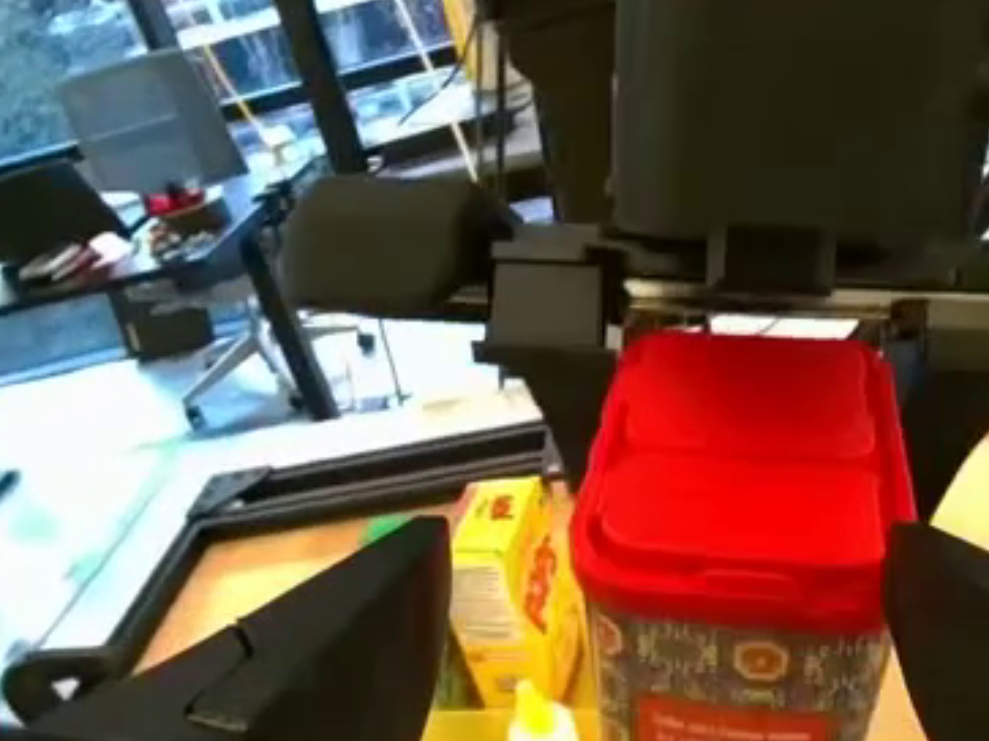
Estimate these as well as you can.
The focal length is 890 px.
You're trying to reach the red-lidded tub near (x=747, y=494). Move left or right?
right
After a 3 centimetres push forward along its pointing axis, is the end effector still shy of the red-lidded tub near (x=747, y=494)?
no
